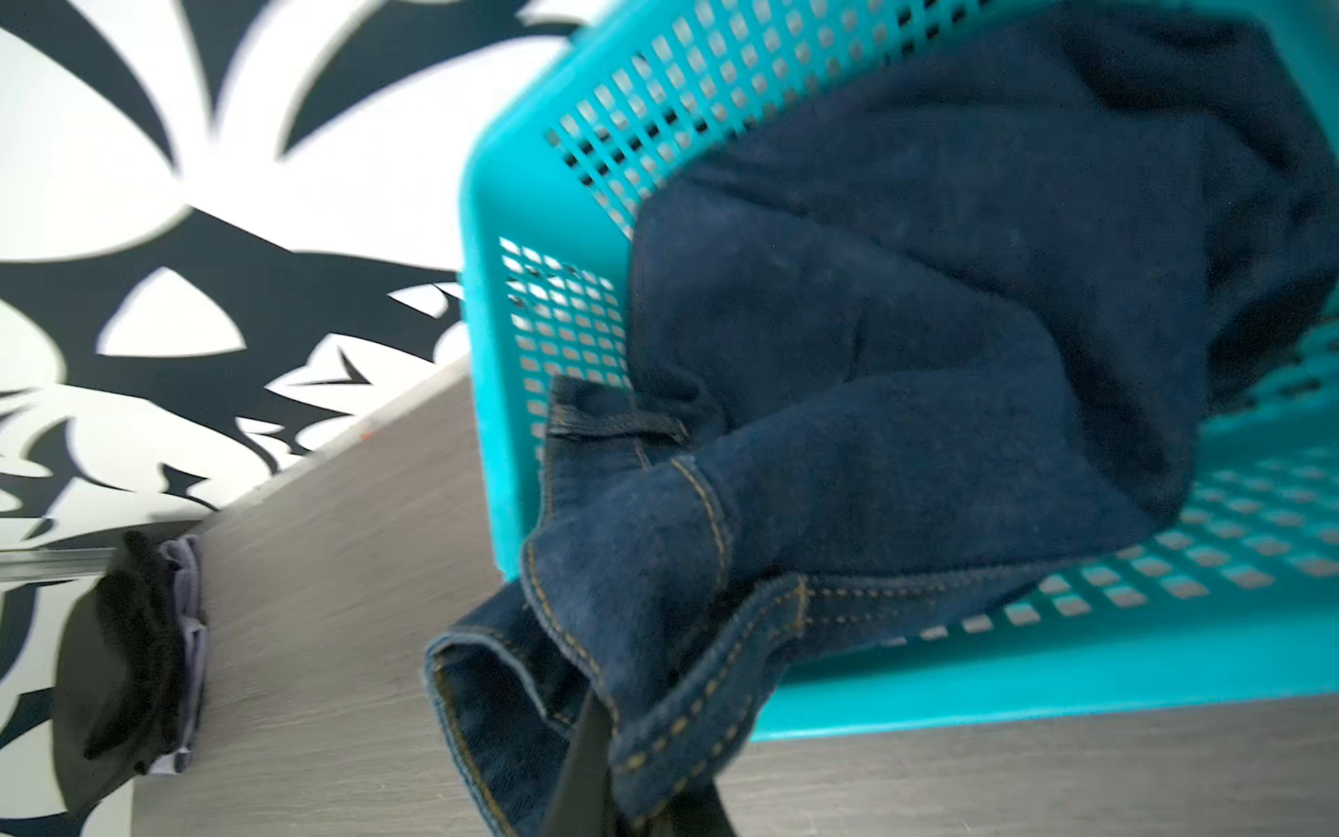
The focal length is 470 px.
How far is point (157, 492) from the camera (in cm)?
54.8
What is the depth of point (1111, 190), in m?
0.160
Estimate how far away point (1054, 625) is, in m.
0.118
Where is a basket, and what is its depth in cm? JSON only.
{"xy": [1201, 617], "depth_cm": 10.4}
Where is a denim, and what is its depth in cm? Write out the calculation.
Pixel: (959, 289)
Opposite edges: (717, 150), (981, 612)
Apparent span = √((981 - 717)² + (612 - 150)²) = 532 px
Real span ≈ 21.6 cm
Depth = focal length · real span / apparent span = 470 · 21.6 / 532 = 19.1 cm
